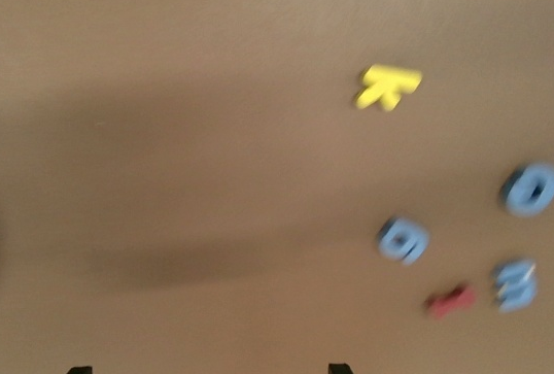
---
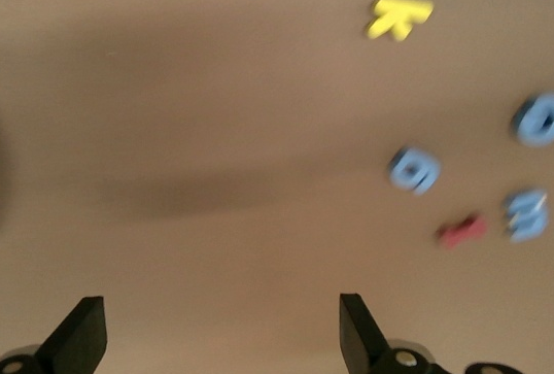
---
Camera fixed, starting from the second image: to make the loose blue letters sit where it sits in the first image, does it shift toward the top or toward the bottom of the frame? Toward the bottom
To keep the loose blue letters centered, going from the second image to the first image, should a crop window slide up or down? Down
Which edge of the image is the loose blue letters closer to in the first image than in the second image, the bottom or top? Bottom
